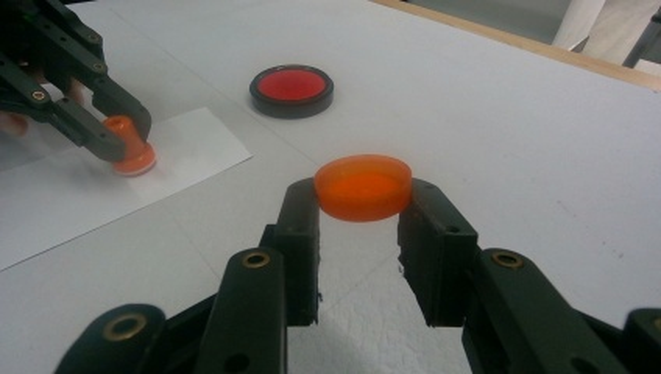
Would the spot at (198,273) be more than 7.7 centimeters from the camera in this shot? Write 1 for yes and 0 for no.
1

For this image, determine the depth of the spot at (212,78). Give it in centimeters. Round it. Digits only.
31

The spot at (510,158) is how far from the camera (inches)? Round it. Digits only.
9

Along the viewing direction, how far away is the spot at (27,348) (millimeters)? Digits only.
139

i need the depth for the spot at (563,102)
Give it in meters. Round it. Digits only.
0.29

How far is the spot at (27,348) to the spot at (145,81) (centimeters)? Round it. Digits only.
23

